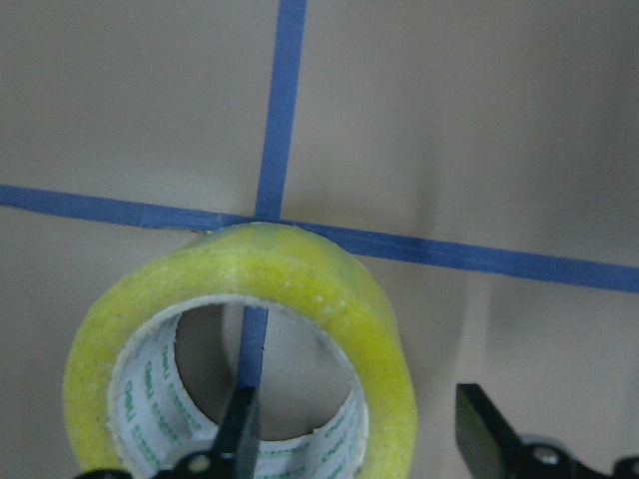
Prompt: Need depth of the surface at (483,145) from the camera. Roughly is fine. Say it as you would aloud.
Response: one hundred seventy millimetres

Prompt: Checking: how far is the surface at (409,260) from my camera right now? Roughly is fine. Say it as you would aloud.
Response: one hundred eighty millimetres

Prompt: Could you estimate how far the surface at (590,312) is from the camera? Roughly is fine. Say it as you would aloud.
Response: one hundred seventy-seven millimetres

